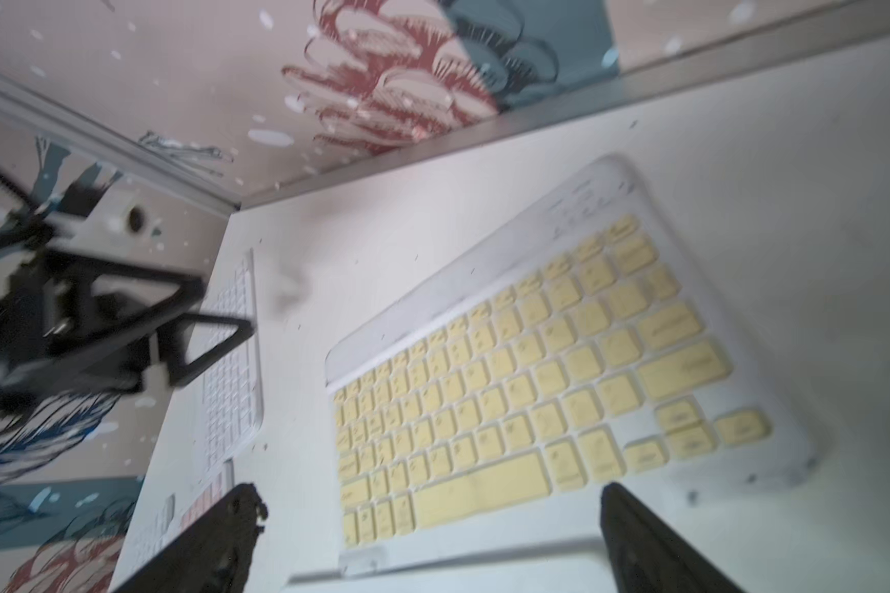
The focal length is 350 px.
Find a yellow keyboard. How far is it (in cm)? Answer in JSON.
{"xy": [476, 424], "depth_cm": 18.8}
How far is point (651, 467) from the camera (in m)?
0.138
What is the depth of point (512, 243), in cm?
20.9
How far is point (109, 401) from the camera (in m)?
0.542
